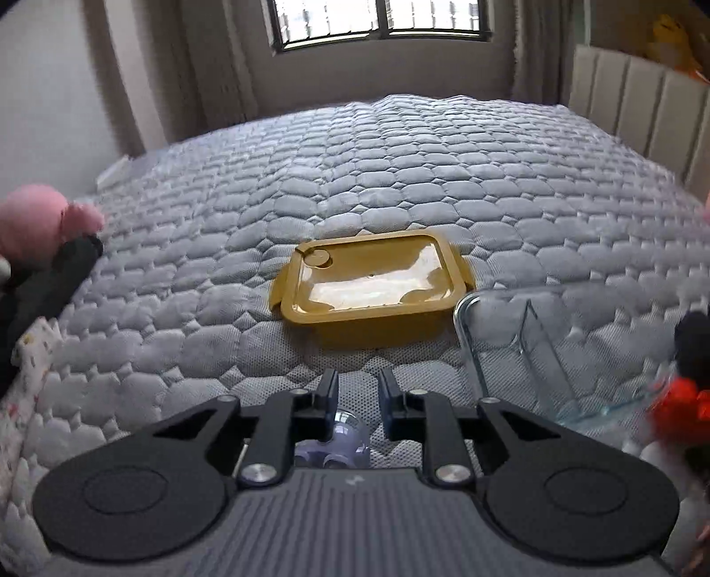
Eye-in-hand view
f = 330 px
- Range to pixel (558,299)?
- Approx. 0.322m.
- Which is nearer to the camera, would you say: pixel (475,35) or pixel (558,391)?
- Pixel (558,391).
- How much farther from the camera is pixel (534,101) than pixel (125,93)?
- Approx. 0.581m.
- Tell me how far into the scene pixel (364,389) sits, measured from the camera.
- Approx. 0.279m.
- depth from camera for pixel (396,227)
- Approx. 0.452m.
- what's the real distance pixel (475,35) to pixel (396,227)
- Approx. 2.008m.
- distance pixel (125,93) and pixel (534,101)
- Approx. 2.227m.
